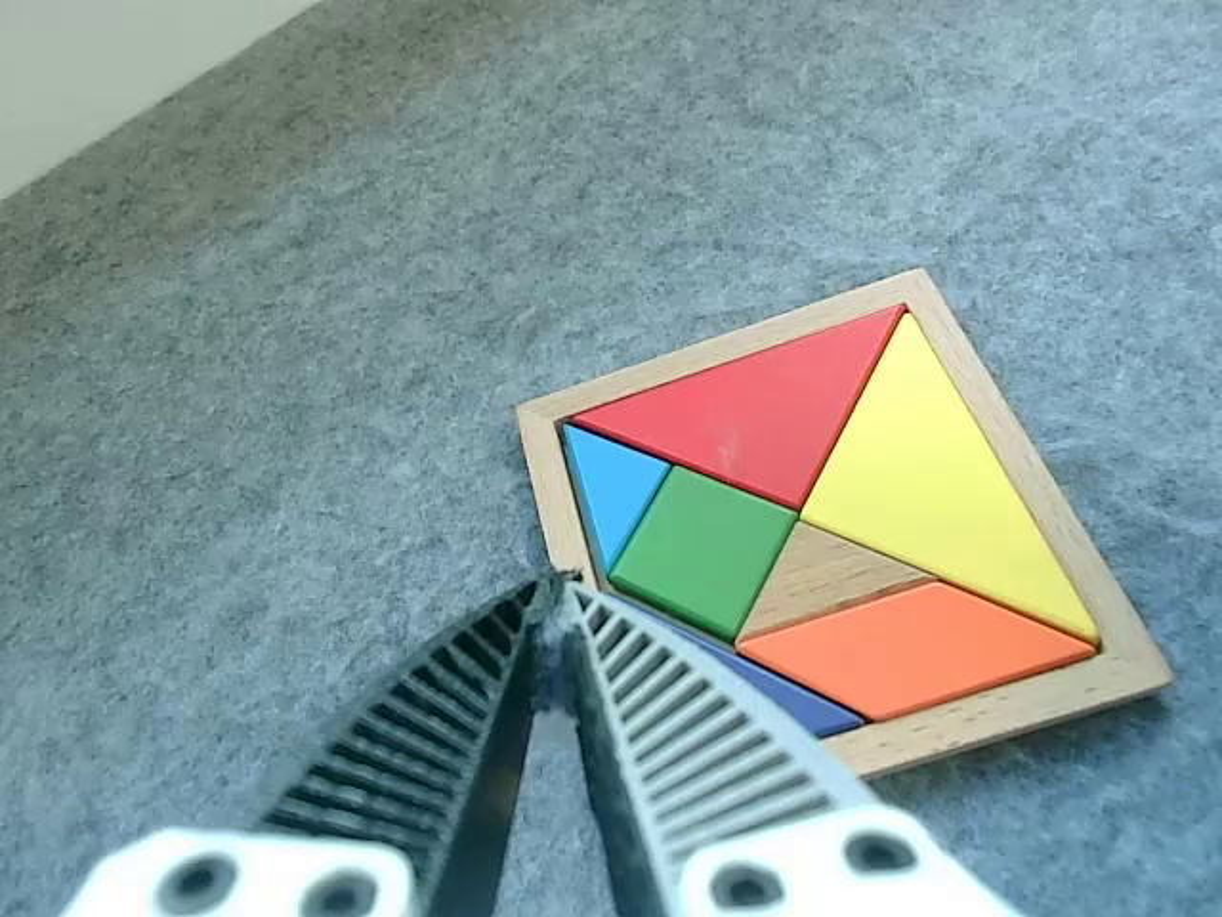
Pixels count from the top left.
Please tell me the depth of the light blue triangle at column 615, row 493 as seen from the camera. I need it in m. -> The camera sees the light blue triangle at column 615, row 493 at a depth of 0.225 m.
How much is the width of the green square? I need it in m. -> A grasp on the green square requires a jaw opening of about 0.034 m.
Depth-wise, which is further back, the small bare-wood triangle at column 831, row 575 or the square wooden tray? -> Of the small bare-wood triangle at column 831, row 575 and the square wooden tray, the one farther from the camera is the square wooden tray.
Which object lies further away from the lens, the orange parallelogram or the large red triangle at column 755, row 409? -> Out of the orange parallelogram and the large red triangle at column 755, row 409, the one further from the camera is the large red triangle.
